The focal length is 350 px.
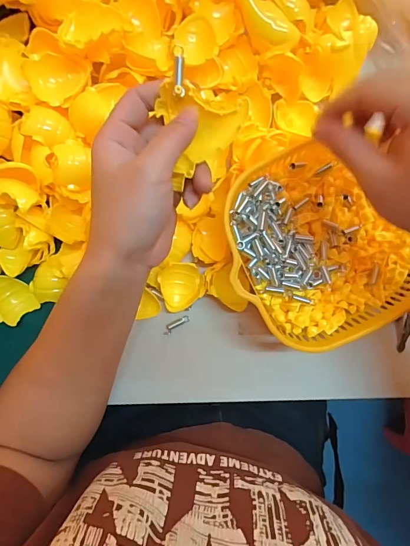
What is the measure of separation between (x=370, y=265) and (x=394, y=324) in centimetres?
9.8

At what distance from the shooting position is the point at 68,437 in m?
0.280

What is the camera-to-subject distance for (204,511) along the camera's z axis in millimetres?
252

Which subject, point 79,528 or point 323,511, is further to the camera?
point 323,511

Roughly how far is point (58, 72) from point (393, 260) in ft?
1.104

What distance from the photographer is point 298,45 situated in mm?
318

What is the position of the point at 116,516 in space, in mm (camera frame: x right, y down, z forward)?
(-55, 154, 220)

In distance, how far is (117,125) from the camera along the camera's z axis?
0.728 feet

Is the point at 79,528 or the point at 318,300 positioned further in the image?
the point at 318,300

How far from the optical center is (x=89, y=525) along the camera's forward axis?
8.30 inches

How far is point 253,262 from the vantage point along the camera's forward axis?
30.0cm

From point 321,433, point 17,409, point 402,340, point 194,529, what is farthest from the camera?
point 321,433

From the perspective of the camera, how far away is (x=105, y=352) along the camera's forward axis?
267 millimetres

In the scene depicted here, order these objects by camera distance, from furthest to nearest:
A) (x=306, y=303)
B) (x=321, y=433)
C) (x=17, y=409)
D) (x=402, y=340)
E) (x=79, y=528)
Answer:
(x=321, y=433) → (x=402, y=340) → (x=306, y=303) → (x=17, y=409) → (x=79, y=528)

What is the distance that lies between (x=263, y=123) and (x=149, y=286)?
192 millimetres

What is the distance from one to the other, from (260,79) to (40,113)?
0.663 feet

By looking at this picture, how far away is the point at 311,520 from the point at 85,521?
0.496ft

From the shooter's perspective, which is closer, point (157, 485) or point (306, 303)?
point (157, 485)

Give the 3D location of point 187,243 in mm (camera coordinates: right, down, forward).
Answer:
(-17, -28, 330)

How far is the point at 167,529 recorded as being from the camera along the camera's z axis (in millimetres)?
228

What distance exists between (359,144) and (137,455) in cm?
28.4

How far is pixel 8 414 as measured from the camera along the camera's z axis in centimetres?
26.9

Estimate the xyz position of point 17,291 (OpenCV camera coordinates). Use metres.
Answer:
(-0.178, 0.018, 0.332)
